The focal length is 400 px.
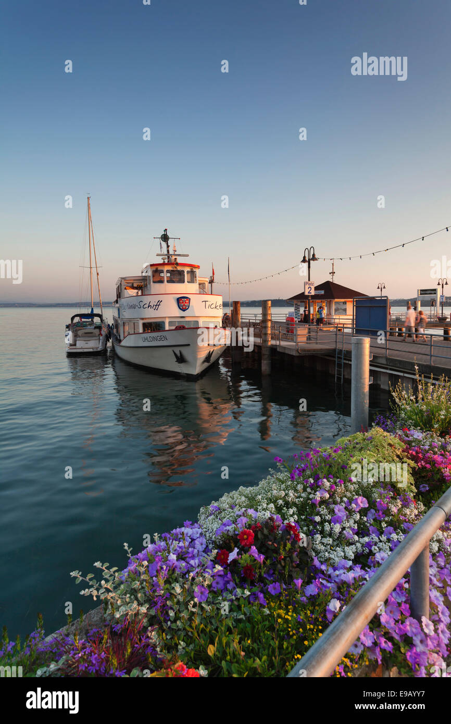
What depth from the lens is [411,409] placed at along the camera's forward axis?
7410 mm

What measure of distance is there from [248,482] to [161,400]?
357 inches

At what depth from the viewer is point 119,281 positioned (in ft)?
90.0

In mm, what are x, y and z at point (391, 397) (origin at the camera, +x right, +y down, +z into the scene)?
(5903, 1247, 14250)

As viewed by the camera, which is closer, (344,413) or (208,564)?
(208,564)

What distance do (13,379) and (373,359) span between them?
19.3 m

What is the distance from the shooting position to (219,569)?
10.6 feet

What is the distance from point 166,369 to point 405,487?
18.0 meters

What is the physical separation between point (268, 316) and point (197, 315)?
3959 mm

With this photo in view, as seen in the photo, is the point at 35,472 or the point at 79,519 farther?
the point at 35,472

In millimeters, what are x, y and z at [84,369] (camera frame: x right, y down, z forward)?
(-9168, 491, 26141)

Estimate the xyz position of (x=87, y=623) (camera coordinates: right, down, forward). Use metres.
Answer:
(-1.04, 1.97, 3.02)

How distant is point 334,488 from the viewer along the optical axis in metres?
4.50

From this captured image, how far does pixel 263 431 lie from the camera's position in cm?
1218

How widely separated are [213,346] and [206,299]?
3.07 m

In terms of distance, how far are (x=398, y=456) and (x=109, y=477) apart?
5.98 m

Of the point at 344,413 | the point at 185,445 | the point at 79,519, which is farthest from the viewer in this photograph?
the point at 344,413

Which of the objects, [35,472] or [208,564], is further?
[35,472]

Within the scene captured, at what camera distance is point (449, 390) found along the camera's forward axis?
7801 millimetres

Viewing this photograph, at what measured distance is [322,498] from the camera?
4.37 m

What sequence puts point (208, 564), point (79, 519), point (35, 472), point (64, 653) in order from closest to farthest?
point (64, 653) → point (208, 564) → point (79, 519) → point (35, 472)

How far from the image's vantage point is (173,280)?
2278 centimetres

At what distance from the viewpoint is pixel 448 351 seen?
16922 millimetres
